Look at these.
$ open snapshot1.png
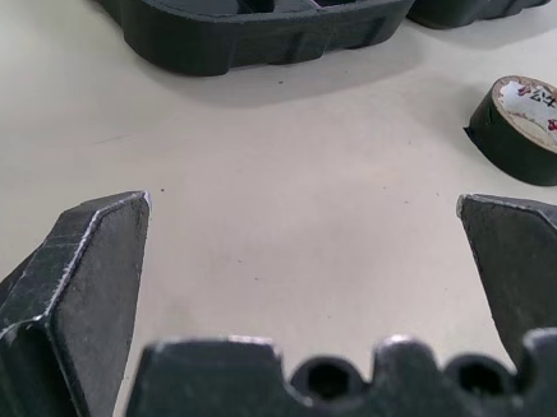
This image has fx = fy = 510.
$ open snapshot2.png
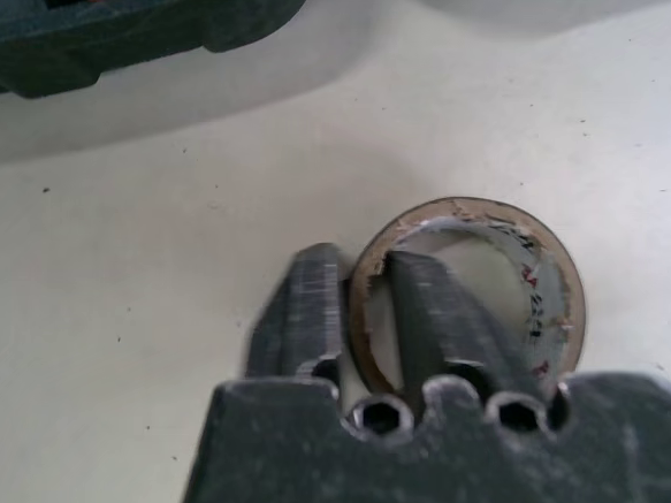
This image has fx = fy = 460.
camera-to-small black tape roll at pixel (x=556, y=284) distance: 10.3 centimeters.
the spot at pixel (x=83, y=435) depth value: 10.4 centimeters.
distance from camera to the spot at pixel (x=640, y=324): 10.7 centimeters.
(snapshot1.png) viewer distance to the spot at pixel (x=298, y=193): 18.0 centimeters.
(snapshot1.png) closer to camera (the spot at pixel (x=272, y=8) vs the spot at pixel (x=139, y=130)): The spot at pixel (x=139, y=130).
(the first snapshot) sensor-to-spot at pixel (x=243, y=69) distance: 21.0 centimeters.
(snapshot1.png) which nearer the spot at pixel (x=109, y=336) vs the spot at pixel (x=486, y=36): The spot at pixel (x=109, y=336).
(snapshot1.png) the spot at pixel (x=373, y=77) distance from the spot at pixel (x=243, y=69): 6.3 centimeters.
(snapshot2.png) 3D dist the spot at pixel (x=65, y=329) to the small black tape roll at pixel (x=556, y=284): 11.6 centimeters.
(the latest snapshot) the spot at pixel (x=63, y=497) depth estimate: 10.3 centimeters.
